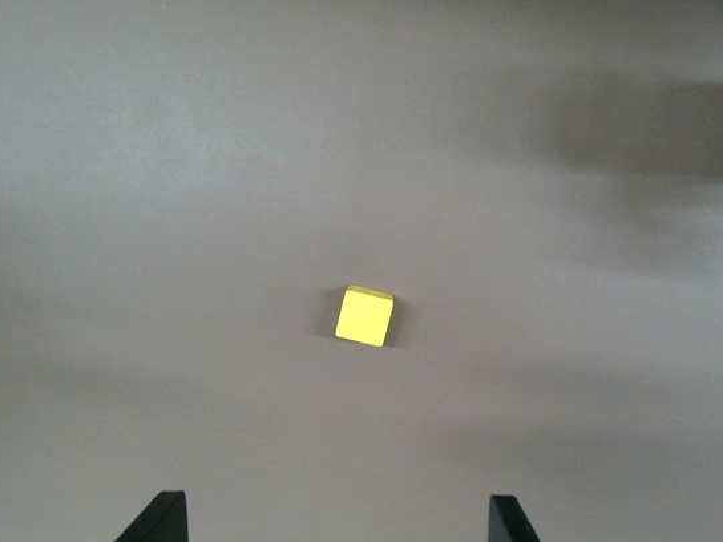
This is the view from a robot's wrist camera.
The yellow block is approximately 5.0cm in width.
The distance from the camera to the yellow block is 52.0cm.
